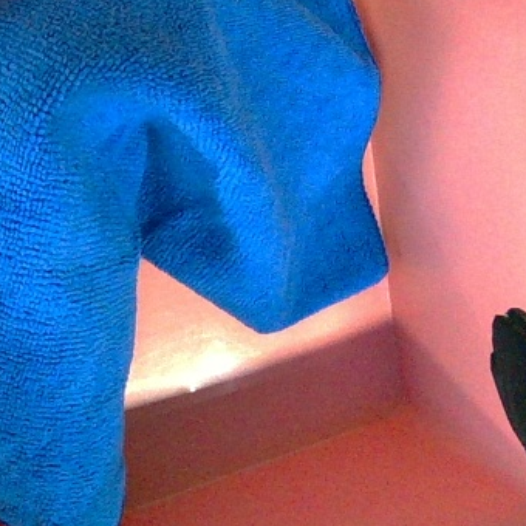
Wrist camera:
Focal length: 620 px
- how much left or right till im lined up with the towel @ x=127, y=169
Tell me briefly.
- From here, 2.3 cm to the left.
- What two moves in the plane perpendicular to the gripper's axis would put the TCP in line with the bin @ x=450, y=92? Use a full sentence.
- It's 10.6 cm to the right and 2.1 cm down in the gripper's frame.
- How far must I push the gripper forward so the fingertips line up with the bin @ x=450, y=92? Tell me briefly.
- 16.3 cm.
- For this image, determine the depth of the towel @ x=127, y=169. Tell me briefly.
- 19.8 cm or so.
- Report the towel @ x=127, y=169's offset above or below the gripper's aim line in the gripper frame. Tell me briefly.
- The gripper should go 2.3 cm down.
